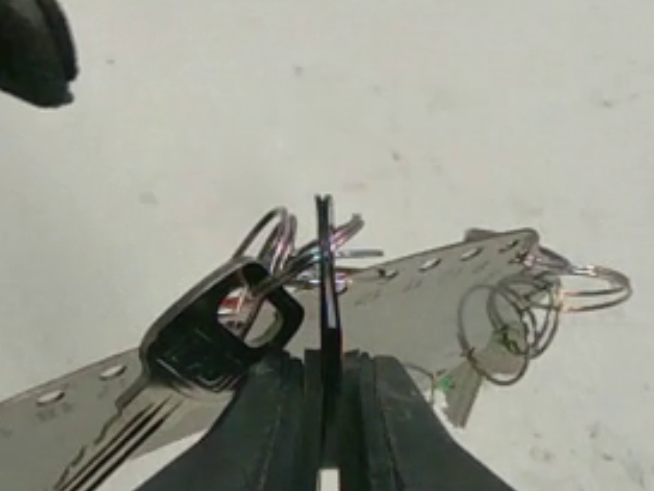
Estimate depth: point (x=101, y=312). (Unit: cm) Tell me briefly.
44.7 centimeters or so.
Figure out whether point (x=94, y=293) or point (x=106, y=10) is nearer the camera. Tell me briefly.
Going with point (x=94, y=293).
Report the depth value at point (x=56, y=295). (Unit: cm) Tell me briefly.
44.6 centimeters.
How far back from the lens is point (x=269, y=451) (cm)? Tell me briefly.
That's 10.1 centimeters.
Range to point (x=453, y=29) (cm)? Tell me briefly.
Approximately 60.5 centimeters.
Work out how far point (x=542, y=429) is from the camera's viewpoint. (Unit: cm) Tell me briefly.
46.6 centimeters or so.
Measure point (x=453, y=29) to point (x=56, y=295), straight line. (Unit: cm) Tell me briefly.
Around 28.8 centimeters, point to point.
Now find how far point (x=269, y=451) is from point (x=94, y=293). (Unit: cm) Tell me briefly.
Estimated: 36.2 centimeters.
